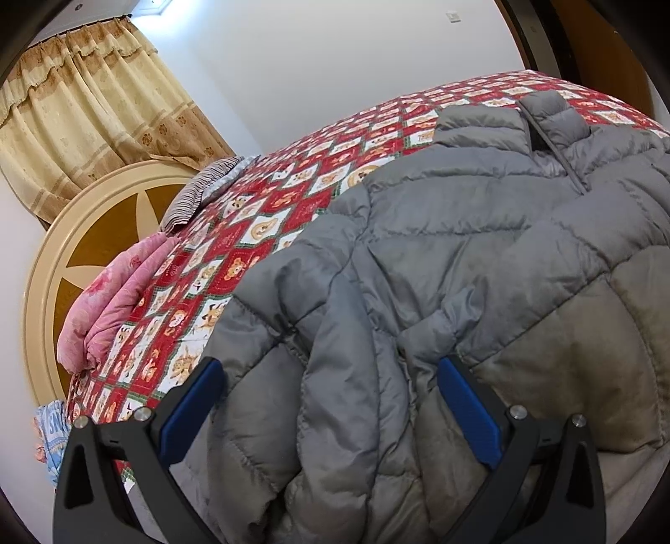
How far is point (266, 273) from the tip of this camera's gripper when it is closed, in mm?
53

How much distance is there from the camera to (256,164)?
120.8 centimetres

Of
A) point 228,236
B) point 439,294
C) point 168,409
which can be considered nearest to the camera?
point 168,409

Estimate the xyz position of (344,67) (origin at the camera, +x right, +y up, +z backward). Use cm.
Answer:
(13.1, 164.1, -140.4)

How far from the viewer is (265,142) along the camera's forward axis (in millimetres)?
2019

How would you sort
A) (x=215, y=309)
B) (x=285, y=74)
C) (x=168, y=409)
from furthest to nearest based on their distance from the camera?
1. (x=285, y=74)
2. (x=215, y=309)
3. (x=168, y=409)

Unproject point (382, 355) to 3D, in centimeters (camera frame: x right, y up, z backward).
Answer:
(2.4, -3.0, -10.7)

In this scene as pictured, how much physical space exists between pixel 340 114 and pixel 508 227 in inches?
81.77

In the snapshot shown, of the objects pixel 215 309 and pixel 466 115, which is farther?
pixel 215 309

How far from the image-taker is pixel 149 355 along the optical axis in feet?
0.994

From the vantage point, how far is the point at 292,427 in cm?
9.8

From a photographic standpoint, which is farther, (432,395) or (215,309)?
(215,309)

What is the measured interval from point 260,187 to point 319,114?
158.7 centimetres

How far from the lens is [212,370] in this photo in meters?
0.098

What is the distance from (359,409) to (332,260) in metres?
0.081

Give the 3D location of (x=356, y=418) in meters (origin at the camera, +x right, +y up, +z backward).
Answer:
(0.011, -0.049, -0.086)

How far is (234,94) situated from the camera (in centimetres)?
168.6

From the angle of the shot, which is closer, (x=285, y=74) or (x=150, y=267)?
(x=150, y=267)

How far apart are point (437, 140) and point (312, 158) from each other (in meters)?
0.429

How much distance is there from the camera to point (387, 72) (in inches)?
53.77

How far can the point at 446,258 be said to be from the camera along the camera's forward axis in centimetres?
12.6

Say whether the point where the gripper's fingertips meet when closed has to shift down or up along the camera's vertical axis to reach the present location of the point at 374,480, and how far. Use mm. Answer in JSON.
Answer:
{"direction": "down", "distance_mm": 38}

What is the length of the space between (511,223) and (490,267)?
0.036 m

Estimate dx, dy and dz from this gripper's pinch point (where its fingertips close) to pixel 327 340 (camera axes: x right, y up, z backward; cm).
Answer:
(0.0, 1.2, 2.6)

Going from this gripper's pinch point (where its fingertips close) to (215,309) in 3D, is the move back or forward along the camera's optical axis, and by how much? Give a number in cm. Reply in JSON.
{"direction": "forward", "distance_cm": 16.6}

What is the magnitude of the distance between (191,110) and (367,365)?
6.595 feet

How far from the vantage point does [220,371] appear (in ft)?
0.342
